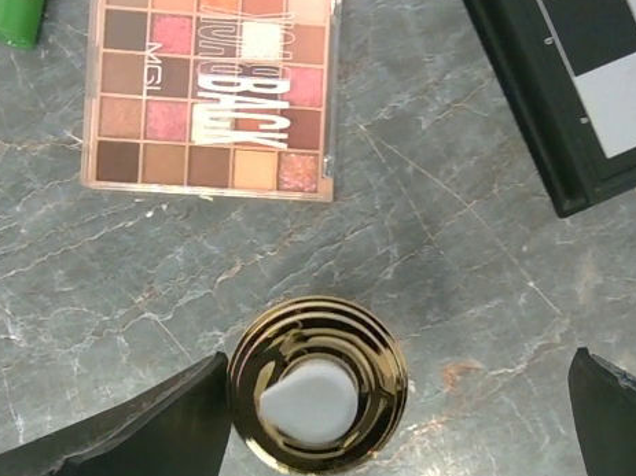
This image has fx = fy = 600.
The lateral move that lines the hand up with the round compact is 1.7 cm left.
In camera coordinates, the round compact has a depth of 12.7 cm.
